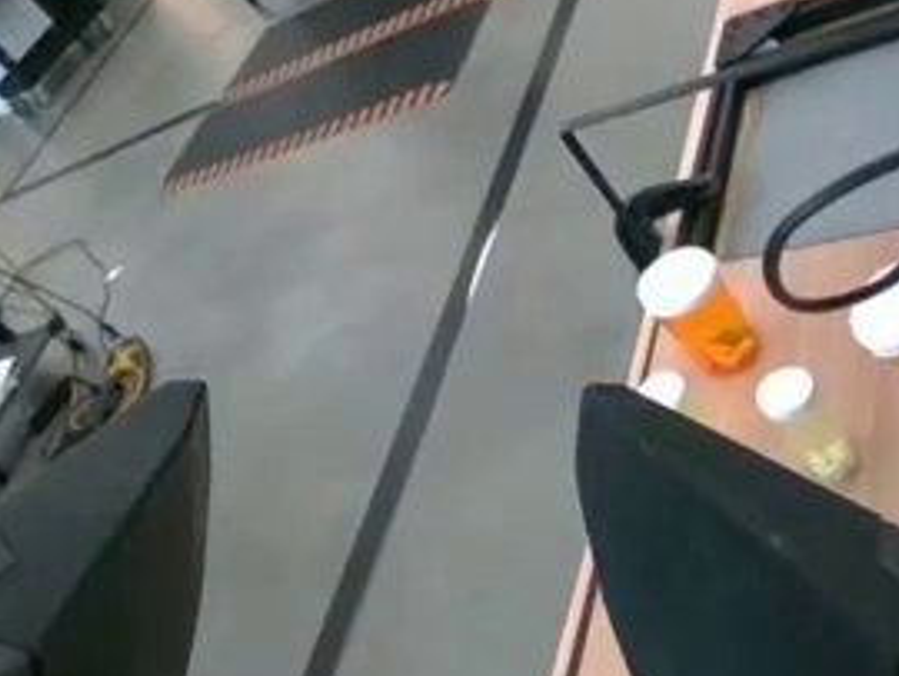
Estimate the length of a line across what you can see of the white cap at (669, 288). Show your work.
True size ≈ 4.7 cm
Edge pixels: (647, 311), (708, 250)
Size in pixels = √((708 - 647)² + (311 - 250)²) = 86 px
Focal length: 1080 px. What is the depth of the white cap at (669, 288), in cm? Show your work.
Distance = focal length × true size / size in pixels = 1080 × 4.7 / 86 = 59.0 cm
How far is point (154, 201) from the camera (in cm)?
403.1
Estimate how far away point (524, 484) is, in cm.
186.2
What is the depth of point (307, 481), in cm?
226.7
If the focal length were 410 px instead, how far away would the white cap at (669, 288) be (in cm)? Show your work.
Distance = focal length × true size / size in pixels = 410 × 4.7 / 86 = 22.4 cm
